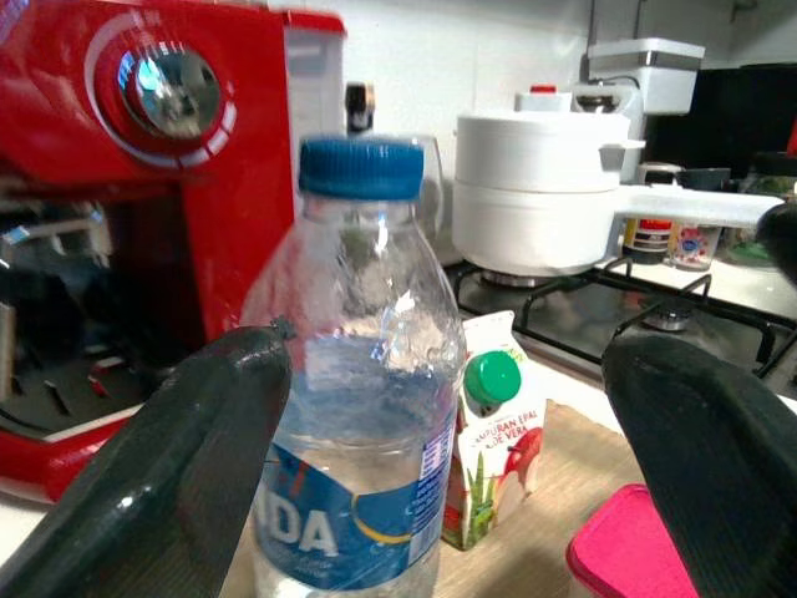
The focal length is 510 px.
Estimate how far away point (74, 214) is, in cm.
28.5
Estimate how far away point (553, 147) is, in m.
0.500
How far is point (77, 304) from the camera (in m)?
0.419
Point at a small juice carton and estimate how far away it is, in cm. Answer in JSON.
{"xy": [492, 442], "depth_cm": 26.6}
